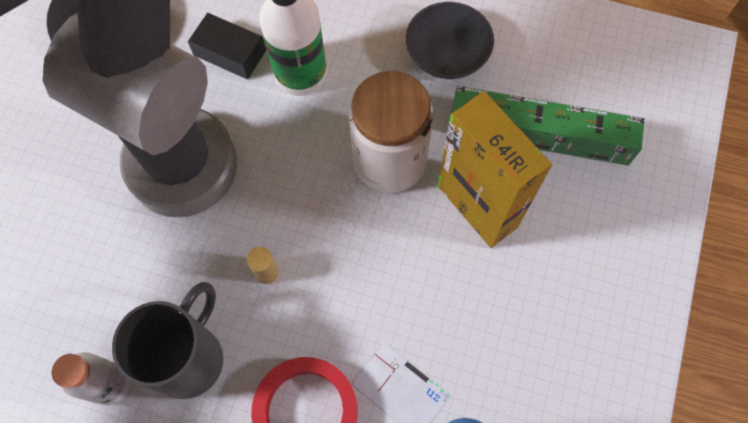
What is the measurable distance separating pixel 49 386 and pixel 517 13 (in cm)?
68.1

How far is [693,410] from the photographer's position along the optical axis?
1420mm

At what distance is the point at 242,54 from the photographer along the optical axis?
849mm

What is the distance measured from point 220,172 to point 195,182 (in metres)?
0.030

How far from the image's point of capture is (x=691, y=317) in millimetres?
1481

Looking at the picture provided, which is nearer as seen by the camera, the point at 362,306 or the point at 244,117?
the point at 362,306

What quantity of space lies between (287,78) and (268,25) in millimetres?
88

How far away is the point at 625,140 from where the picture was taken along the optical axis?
79.1 cm

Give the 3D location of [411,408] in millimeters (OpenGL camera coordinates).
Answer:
(38, -200, -742)

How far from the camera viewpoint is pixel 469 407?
0.742m

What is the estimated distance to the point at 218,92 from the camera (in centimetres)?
86.9

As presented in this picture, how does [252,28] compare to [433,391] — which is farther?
[252,28]

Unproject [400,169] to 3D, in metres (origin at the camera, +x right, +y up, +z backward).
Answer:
(0.028, 0.043, -0.758)

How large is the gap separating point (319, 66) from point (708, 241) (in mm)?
1065

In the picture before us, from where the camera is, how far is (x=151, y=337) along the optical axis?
73.8 cm

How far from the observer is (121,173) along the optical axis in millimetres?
800

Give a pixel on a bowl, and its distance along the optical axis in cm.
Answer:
(450, 40), 88.5 cm

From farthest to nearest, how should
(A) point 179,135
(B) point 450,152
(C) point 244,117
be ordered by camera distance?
(C) point 244,117
(B) point 450,152
(A) point 179,135
